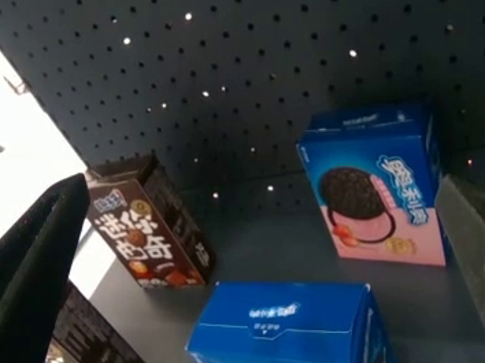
1. To end up at the brown chocolate-snack box seen at (140, 218), does the blue box seen at (289, 348) have to move farther from the camera or closer to it?
farther
2. To reach the brown chocolate-snack box seen at (140, 218), does the blue box seen at (289, 348) need to go left or right, judging by the image?
left
3. On screen, is the brown chocolate-snack box seen at (140, 218) positioned down or up compared with the blue box seen at (289, 348)?
up
